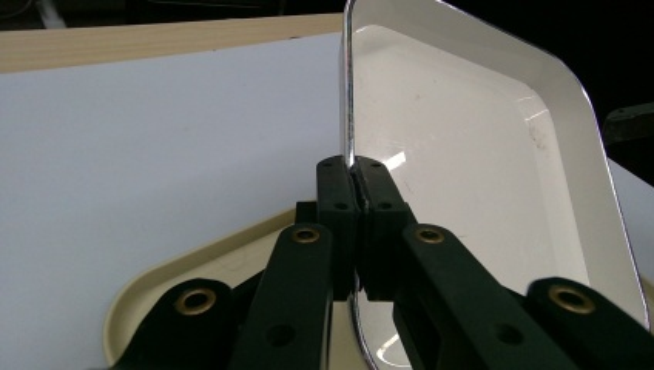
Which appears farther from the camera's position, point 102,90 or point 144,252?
point 102,90

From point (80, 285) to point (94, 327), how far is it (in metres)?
0.03

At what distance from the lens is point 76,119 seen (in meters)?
0.26

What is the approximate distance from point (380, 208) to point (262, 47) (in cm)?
37.4

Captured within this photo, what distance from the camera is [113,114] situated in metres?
0.27

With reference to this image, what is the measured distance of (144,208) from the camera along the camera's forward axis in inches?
8.83

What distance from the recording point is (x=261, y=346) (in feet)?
0.15

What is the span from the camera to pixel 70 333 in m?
0.17

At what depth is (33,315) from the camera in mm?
170

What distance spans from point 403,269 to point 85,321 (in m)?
0.18

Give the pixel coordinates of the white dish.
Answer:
(478,145)

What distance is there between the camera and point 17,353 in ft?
0.52

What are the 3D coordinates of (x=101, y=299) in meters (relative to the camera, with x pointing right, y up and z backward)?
(-0.124, -0.063, -0.183)

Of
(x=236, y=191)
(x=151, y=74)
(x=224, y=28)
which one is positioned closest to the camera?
(x=236, y=191)

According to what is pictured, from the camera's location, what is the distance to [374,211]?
81mm

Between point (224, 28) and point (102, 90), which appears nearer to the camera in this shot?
point (102, 90)

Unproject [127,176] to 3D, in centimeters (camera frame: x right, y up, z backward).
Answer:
(-14.2, 0.6, -23.6)

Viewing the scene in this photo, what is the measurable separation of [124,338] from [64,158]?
5.49 inches
